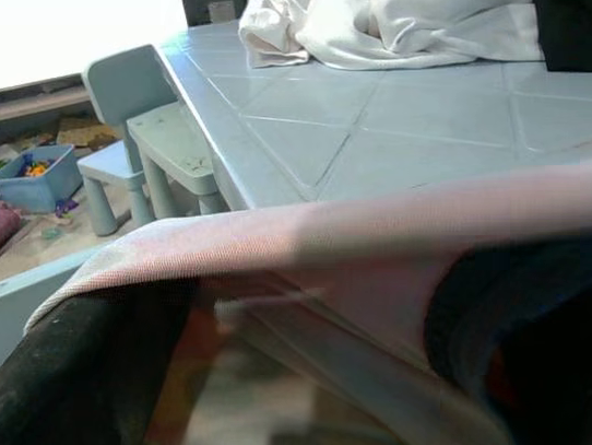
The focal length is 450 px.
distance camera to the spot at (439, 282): 7.9 centimetres
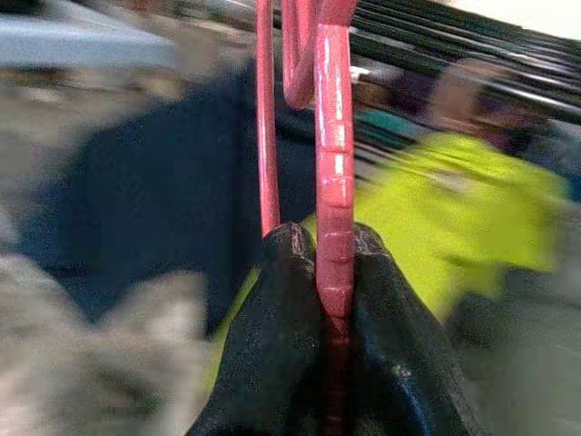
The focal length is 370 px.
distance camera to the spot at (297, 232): 8.2 centimetres
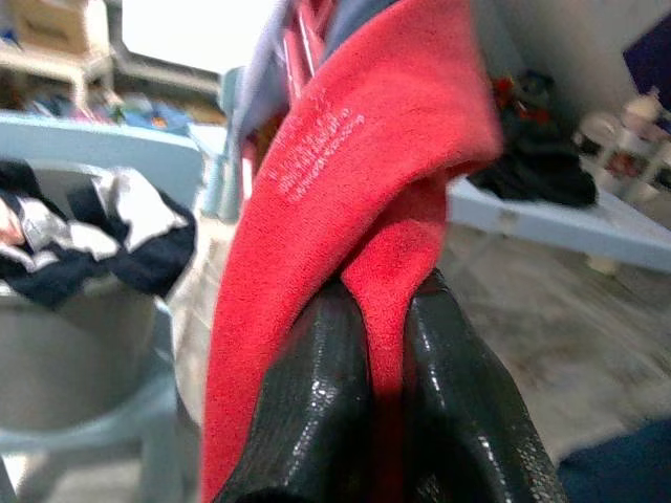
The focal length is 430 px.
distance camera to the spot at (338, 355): 6.2 centimetres
